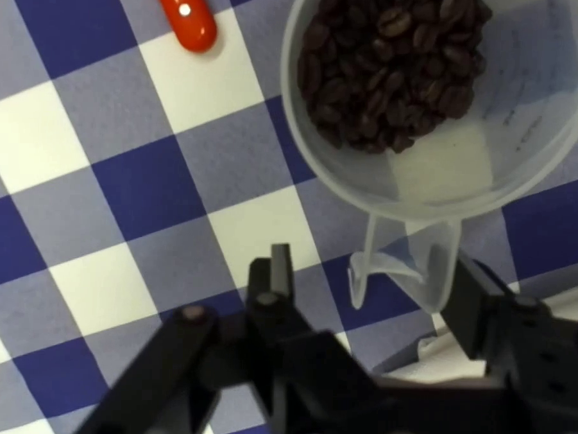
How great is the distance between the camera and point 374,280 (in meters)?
0.236

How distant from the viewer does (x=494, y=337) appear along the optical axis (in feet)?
0.377

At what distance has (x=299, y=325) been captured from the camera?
113 millimetres

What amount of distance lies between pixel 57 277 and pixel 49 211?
0.036 metres

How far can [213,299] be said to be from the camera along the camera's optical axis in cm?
24.2

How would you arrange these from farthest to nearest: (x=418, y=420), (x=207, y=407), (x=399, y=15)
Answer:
(x=399, y=15) > (x=207, y=407) > (x=418, y=420)

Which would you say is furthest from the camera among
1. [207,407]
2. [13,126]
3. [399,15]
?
[13,126]

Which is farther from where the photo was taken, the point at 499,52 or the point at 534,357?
the point at 499,52

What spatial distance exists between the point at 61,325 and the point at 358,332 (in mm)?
158

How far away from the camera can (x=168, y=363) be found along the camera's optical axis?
10.0 cm

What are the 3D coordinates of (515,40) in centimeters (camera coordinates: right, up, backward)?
(9.5, 7.4, -20.0)

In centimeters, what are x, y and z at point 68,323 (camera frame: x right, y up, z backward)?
(-11.8, -5.7, -24.9)

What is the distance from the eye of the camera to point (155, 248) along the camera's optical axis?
0.772 feet

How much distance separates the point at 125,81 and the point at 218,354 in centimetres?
15.0

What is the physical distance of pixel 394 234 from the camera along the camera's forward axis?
22.4 cm

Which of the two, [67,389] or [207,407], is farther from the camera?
[67,389]

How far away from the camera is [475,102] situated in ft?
0.685

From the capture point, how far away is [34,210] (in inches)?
9.12

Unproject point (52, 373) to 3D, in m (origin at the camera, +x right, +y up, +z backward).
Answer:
(-0.131, -0.087, -0.257)

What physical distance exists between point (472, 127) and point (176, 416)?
0.174 meters

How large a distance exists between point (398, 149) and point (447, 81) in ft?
0.110

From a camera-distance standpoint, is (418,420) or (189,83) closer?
(418,420)

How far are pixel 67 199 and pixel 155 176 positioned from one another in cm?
4.7
